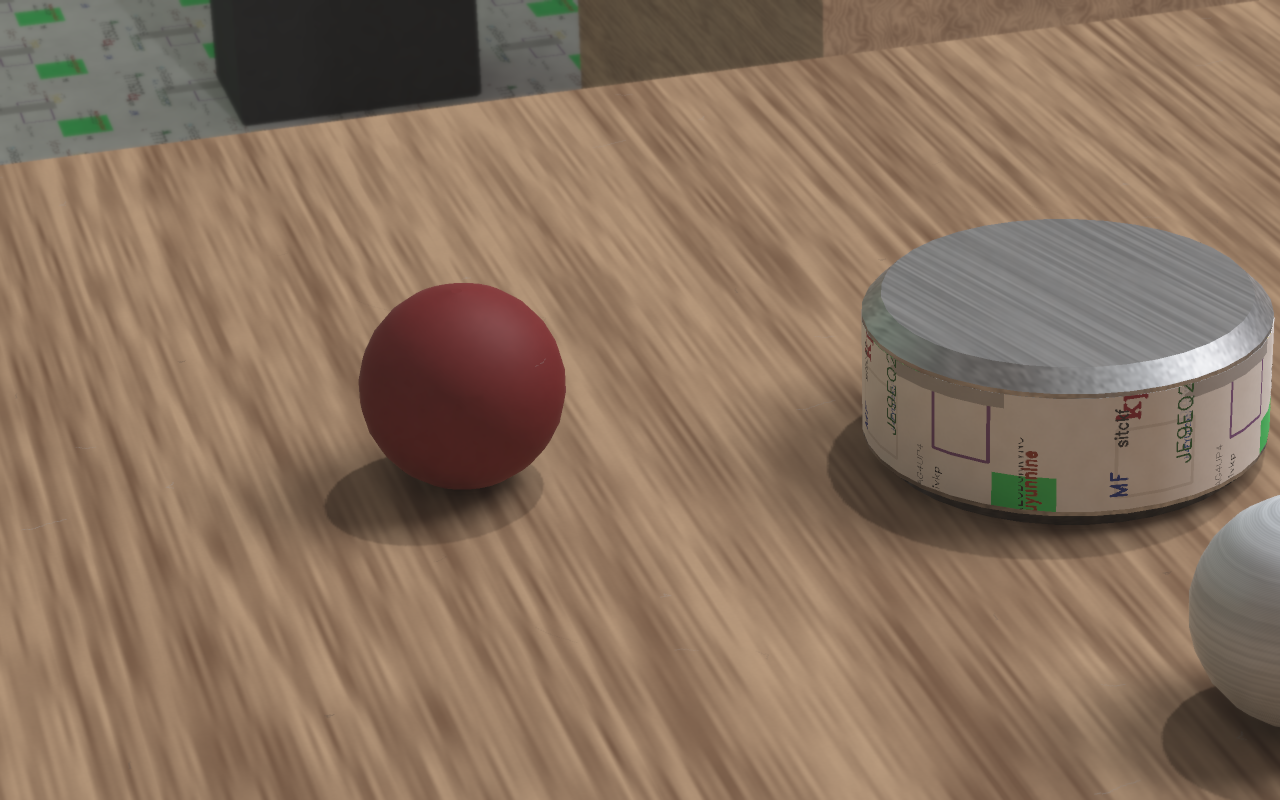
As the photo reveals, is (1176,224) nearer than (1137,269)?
No

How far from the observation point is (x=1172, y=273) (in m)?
0.750

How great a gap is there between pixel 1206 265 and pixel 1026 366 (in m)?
0.063

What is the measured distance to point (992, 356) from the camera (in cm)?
71.5

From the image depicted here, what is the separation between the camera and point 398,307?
738mm

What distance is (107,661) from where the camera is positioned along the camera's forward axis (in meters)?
0.687

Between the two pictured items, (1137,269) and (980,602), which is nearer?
(980,602)

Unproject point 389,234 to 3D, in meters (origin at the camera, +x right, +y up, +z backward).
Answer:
(-0.061, 0.040, -0.876)

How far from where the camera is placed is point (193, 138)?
345.6 centimetres

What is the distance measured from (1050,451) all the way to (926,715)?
0.258 feet

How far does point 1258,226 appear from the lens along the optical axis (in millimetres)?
862

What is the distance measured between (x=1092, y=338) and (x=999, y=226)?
61 mm

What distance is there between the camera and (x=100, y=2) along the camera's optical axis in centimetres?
383.5

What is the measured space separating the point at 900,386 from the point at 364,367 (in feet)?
0.359

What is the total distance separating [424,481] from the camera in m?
0.740

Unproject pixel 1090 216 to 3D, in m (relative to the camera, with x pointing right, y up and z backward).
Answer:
(0.109, 0.044, -0.871)

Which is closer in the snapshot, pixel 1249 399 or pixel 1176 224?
pixel 1249 399
